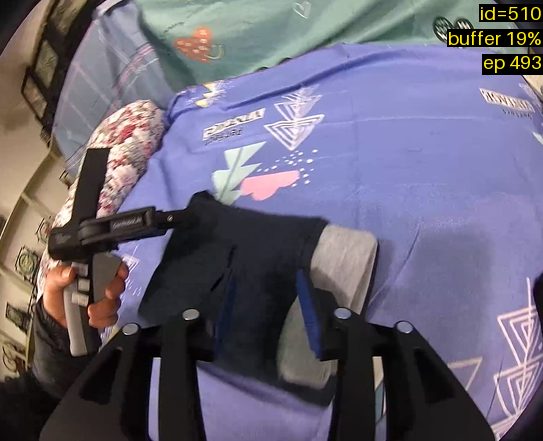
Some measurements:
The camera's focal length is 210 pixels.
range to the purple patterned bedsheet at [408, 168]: 21 cm
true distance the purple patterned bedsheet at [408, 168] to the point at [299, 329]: 21 cm
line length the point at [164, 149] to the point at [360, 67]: 58 cm
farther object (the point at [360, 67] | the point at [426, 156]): the point at [360, 67]
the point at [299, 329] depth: 13 cm
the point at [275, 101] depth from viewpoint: 39 cm
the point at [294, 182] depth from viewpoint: 27 cm
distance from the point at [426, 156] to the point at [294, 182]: 18 cm
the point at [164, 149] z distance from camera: 57 cm
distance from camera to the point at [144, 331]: 7 cm
